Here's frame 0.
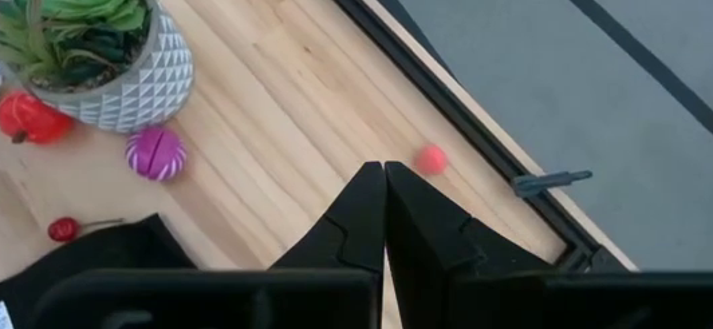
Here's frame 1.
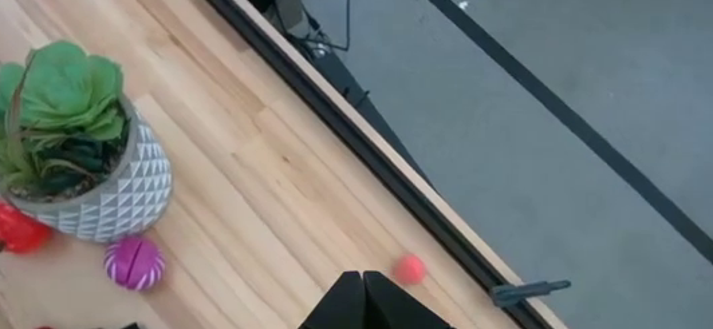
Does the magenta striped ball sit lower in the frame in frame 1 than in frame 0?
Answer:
yes
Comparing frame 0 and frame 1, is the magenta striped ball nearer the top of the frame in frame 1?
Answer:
no
